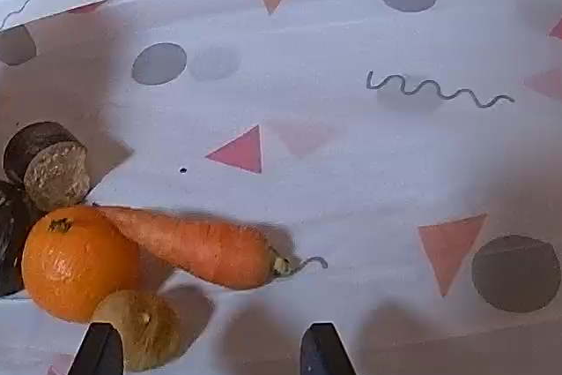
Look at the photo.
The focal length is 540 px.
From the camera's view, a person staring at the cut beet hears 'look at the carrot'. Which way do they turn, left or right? Right
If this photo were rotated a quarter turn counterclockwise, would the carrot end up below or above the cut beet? Above
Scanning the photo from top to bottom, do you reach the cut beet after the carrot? No
